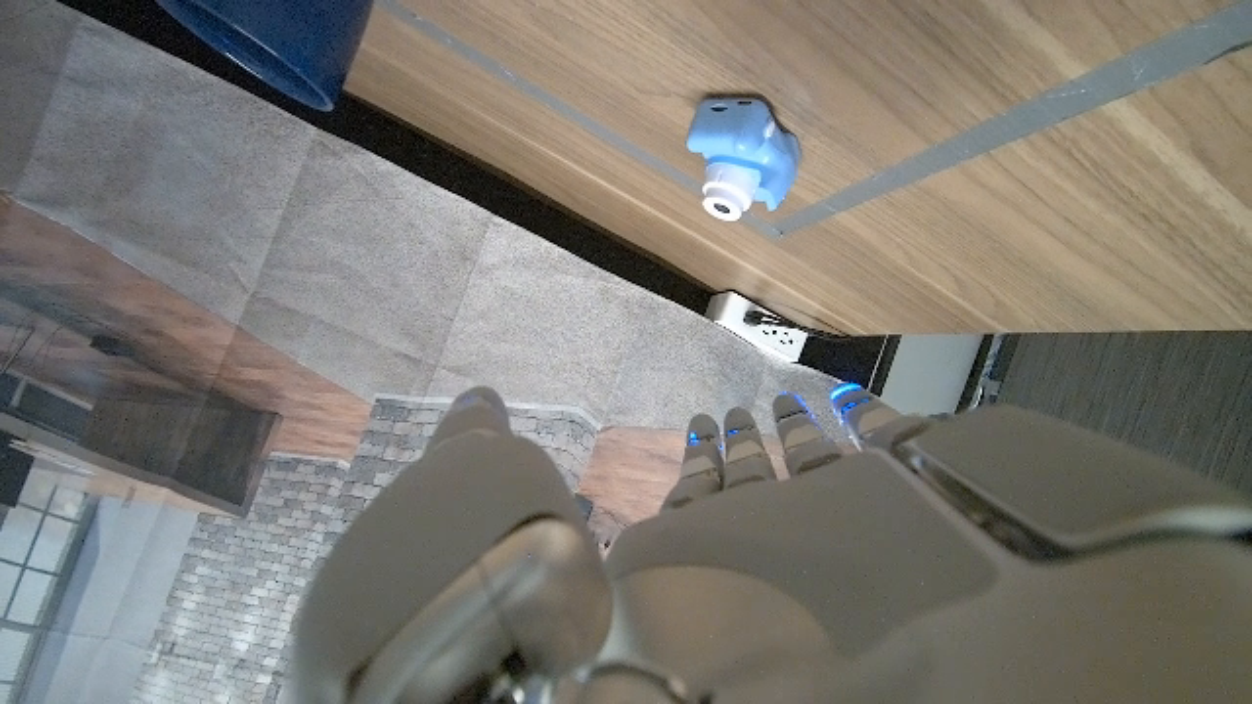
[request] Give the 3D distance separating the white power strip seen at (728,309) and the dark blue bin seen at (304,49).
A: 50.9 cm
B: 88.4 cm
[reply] A
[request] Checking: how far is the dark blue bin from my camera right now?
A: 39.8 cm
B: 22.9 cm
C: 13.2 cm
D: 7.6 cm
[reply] B
